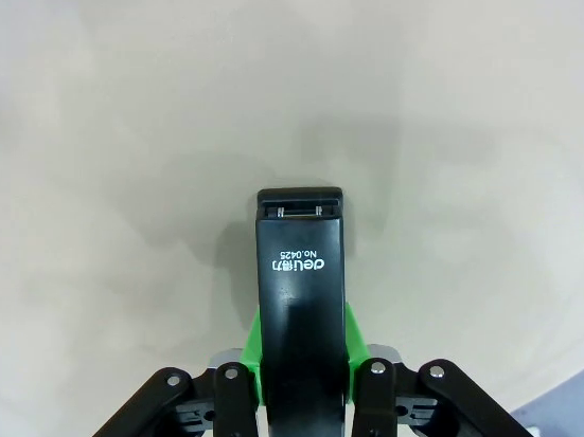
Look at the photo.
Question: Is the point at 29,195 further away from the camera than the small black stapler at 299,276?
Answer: yes

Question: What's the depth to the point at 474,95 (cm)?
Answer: 13.5 centimetres, roughly.

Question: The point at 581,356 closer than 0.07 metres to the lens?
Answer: no

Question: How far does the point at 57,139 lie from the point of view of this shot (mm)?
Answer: Close to 143 millimetres.

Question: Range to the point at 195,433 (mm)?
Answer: 101 millimetres, roughly.

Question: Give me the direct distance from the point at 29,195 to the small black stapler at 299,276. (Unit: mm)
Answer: About 135 millimetres, straight-line.

